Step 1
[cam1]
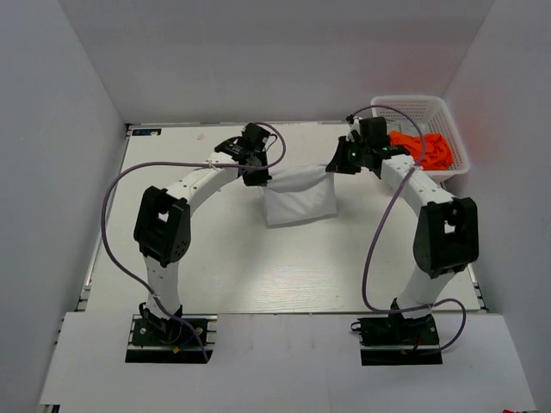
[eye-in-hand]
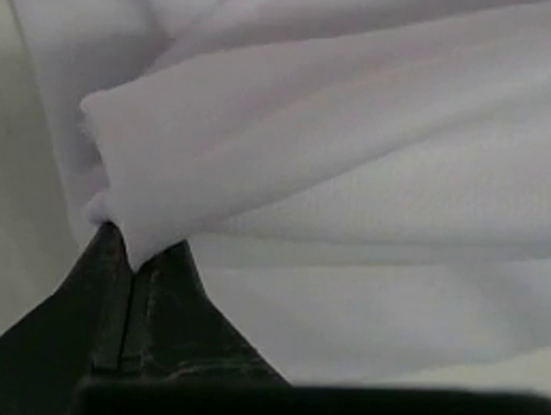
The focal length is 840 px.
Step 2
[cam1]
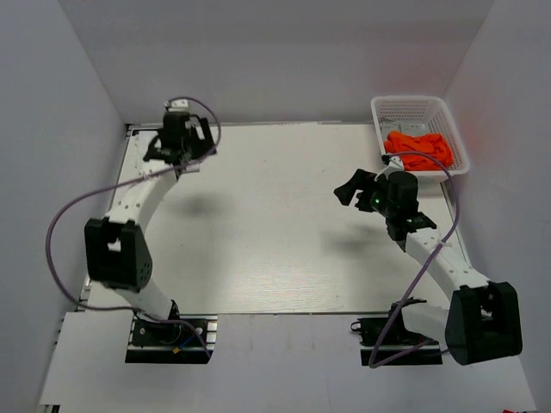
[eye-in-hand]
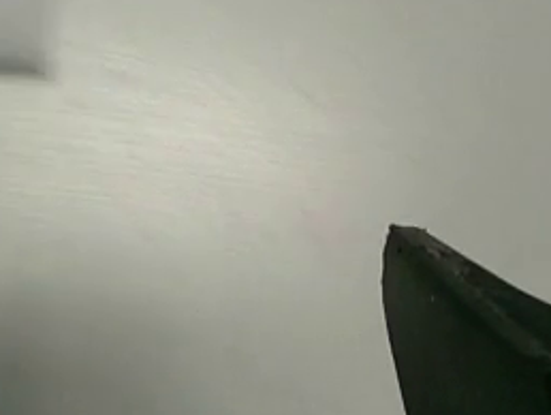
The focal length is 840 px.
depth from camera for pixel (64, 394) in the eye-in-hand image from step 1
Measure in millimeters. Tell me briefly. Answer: About 75 millimetres from the camera.
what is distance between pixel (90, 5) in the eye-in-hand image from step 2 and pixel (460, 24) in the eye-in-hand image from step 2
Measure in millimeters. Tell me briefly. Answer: About 157 millimetres apart.
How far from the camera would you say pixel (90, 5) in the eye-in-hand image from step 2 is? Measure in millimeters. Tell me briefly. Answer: Looks like 326 millimetres.
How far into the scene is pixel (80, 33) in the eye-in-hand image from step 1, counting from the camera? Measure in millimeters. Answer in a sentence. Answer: It's about 219 millimetres away.
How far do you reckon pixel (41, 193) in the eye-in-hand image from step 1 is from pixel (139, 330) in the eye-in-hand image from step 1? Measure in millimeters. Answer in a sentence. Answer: I get 151 millimetres.
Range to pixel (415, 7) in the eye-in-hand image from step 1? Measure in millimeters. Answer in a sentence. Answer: The camera is 250 millimetres from pixel (415, 7) in the eye-in-hand image from step 1.
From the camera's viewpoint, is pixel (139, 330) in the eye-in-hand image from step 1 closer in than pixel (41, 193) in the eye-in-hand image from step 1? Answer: yes
